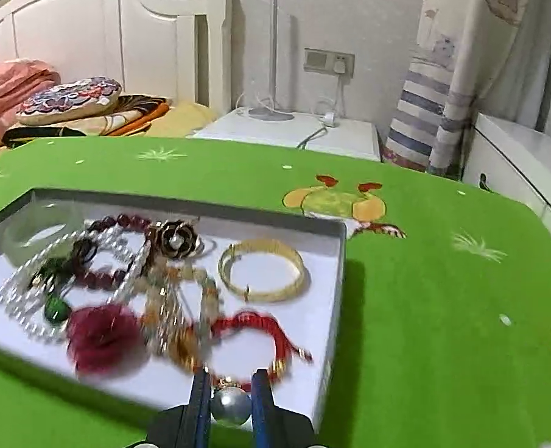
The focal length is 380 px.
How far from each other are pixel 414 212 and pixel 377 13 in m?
1.060

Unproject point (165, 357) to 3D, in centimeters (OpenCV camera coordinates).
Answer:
(-5.9, 7.2, 18.9)

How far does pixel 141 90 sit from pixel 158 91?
0.254 ft

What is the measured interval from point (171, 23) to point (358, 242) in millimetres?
1280

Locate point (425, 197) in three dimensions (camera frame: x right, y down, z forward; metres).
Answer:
(0.173, -0.036, 0.409)

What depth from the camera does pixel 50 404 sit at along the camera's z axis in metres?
0.156

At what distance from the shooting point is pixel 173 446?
2.80 inches

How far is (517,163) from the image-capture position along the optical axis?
51.4cm

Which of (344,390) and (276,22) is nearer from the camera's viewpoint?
(344,390)

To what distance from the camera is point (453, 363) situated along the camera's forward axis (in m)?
0.203

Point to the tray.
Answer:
[334, 278]

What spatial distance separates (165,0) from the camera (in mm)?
1185

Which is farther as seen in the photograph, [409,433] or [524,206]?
[524,206]

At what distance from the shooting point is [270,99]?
133.8 centimetres

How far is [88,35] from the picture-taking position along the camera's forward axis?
129.5cm

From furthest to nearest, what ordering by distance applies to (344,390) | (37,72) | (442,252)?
(37,72) > (442,252) > (344,390)

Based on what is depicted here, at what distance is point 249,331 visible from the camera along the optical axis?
212 millimetres

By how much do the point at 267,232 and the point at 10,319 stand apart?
0.652 feet
